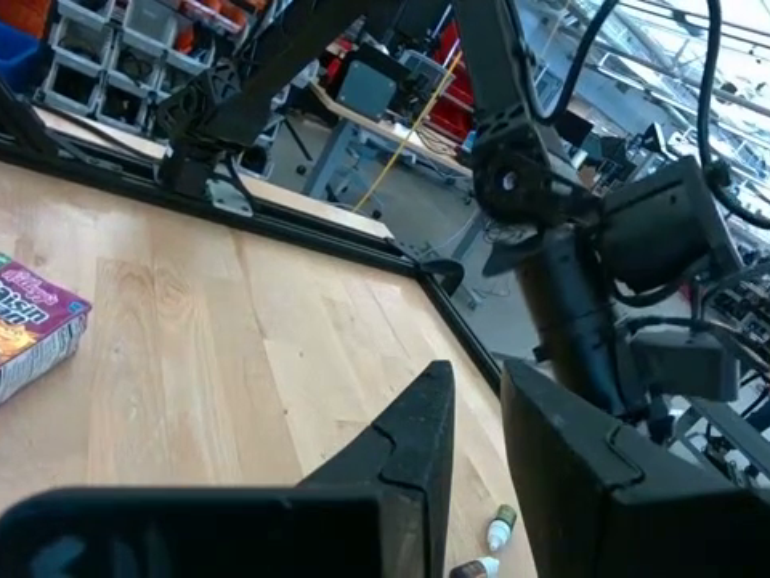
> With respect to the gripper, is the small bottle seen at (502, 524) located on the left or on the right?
right
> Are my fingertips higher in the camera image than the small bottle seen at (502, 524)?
yes
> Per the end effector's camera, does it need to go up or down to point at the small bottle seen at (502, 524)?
down
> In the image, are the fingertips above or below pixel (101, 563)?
above
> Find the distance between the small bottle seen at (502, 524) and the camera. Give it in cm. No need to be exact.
44
